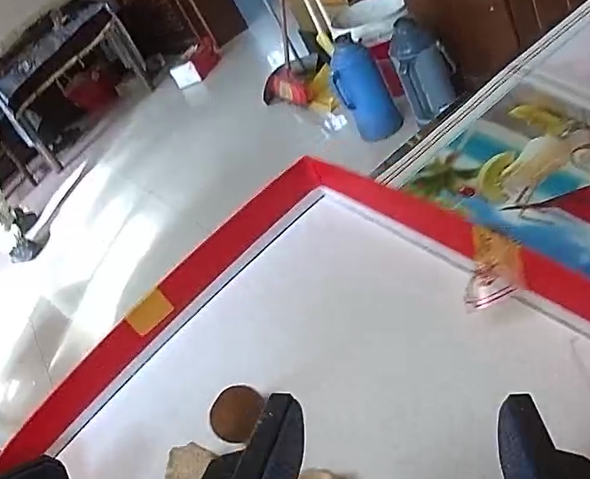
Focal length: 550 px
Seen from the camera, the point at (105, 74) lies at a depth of 3.92 m.
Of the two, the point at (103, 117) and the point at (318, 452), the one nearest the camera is the point at (318, 452).
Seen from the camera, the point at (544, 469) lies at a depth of 0.08 m.
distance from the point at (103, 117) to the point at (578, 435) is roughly 4.02 m
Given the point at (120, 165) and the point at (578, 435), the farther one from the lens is the point at (120, 165).
